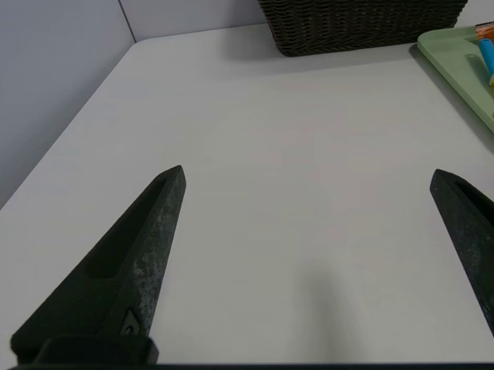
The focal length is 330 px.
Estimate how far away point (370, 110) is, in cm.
32.8
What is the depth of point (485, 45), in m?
0.356
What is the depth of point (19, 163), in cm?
33.1
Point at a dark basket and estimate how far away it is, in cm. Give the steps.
Position in the image: (316, 26)
Opposite edges: (270, 28), (444, 28)
Size in the image = 444 - 270 = 174 px
Physical size ≈ 22.5 cm
Distance = focal length × physical size / size in the image = 330 × 22.5 / 174 = 42.7 cm
